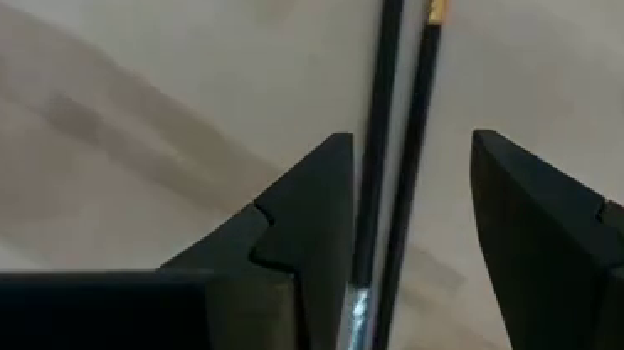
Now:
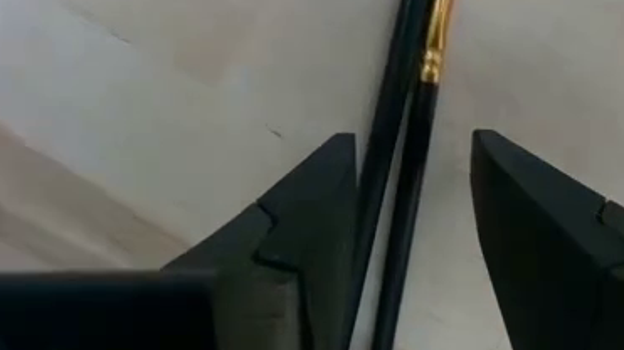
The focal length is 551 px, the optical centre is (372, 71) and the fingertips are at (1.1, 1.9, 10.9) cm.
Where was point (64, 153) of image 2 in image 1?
[156, 77]
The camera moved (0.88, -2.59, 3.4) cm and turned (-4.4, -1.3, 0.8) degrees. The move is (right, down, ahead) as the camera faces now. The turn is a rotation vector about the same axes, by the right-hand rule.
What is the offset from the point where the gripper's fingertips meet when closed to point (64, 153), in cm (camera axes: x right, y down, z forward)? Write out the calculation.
Same point in image 1: (156, 77)
Lens distortion: small
Corrected for the turn = (156, 77) rotated by (4.4, 1.3, -0.8) degrees = (170, 38)
Disparity in y = 38 − 153 = -115 px
Pixels from centre = 38 − 71 = -33 px
Depth = (focal length × move down − pixels from centre × move ahead) ÷ disparity = (551 × (-2.59) − (-33) × 3.4) ÷ (-115) = (-1427.09 − (-112.2)) ÷ (-115) = -1314.89 ÷ (-115) = 11.4 cm
Right of the camera = (x − centre x) × depth ÷ focal length = (64 − 372) × 11.4 ÷ 551 = -6.4 cm
Down from the camera = (y − centre y) × depth ÷ focal length = (153 − 71) × 11.4 ÷ 551 = 1.7 cm
Offset = (right, down, depth) − fingertips = (-6.4, 1.7, 11.4) − (1.1, 1.9, 10.9) = (-7.5, -0.2, 0.5) cm
Between the fingers? no
